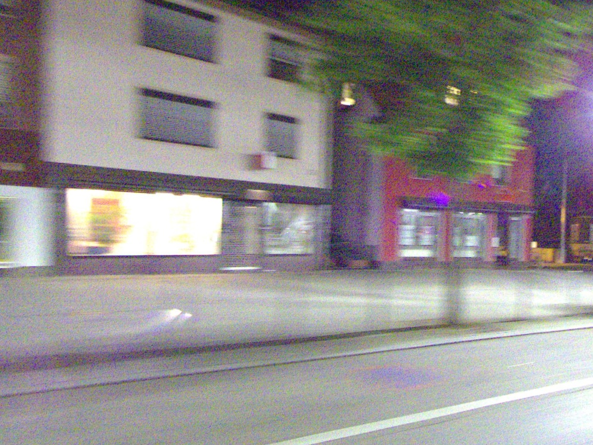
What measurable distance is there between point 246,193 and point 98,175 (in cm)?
475

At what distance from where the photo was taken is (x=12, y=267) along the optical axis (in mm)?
13414

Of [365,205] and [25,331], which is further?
[365,205]

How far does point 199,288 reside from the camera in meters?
12.1

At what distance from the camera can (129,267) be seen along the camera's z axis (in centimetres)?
1514

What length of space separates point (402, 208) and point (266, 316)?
46.6 ft

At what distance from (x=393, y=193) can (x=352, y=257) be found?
10.8ft

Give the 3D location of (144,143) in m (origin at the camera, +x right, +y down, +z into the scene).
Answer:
(-4.72, -2.34, 15.34)

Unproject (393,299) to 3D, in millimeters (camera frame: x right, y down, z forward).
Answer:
(2335, 1799, 11278)

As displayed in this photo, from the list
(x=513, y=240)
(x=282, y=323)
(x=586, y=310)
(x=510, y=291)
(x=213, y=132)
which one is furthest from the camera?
(x=513, y=240)

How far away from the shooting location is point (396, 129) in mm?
7072

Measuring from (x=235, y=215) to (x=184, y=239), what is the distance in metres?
2.79

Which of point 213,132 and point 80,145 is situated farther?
point 213,132

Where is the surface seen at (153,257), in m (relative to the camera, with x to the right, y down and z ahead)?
(-4.53, 1.10, 15.57)

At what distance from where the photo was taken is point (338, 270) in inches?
725

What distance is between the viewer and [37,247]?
542 inches

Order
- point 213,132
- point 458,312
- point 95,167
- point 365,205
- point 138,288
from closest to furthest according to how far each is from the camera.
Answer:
point 458,312, point 138,288, point 95,167, point 213,132, point 365,205

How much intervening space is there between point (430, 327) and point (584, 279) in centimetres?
1433

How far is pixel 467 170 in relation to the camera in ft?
24.1

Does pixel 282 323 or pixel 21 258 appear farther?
pixel 21 258

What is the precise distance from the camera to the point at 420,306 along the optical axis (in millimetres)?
10011

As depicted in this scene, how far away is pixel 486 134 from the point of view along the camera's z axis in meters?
7.26

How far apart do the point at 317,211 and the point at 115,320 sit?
1170cm
